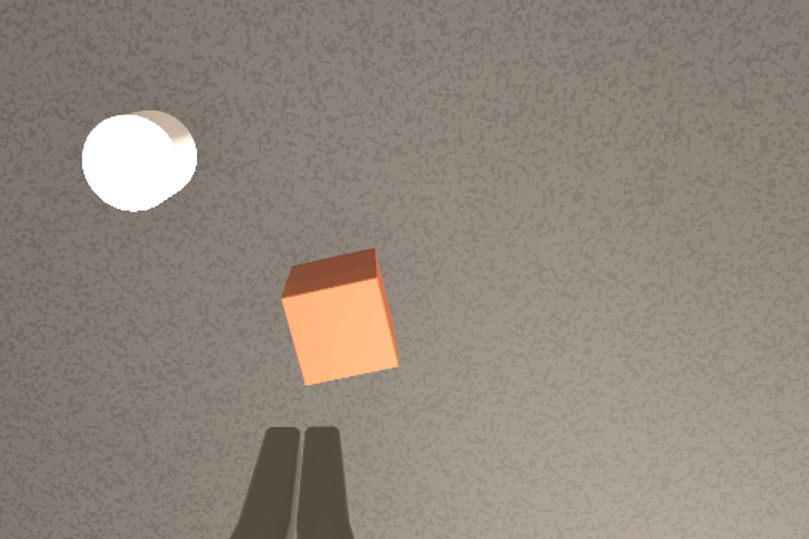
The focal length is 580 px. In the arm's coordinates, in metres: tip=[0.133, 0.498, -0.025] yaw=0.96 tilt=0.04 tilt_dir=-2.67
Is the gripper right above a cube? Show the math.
Cube: pixel (339, 317)
Where the gripper would land: (320, 336)
Error right in the picture ≈ 0.007 m
Error up in the picture ≈ 0.007 m
Picture right, in the arm's axes = (cos(yaw), sin(yaw)) = (cos(0.96), sin(0.96)) = (0.574, 0.819)
Picture up, in the arm's axes = (-sin(yaw), cos(yaw)) = (-0.819, 0.574)
Move = error right * picture right + error up * picture up = 0.007 * (0.574, 0.819) + 0.007 * (-0.819, 0.574) = (-0.002, 0.010) m
New position = tip + move = (0.133, 0.498) + (-0.002, 0.010) = (0.131, 0.508) m
Length of the move = sqrt((-0.002)^2 + 0.010^2) = 0.010 m
Lined up (within 0.02 m)? 0.010 < 0.02, so yes
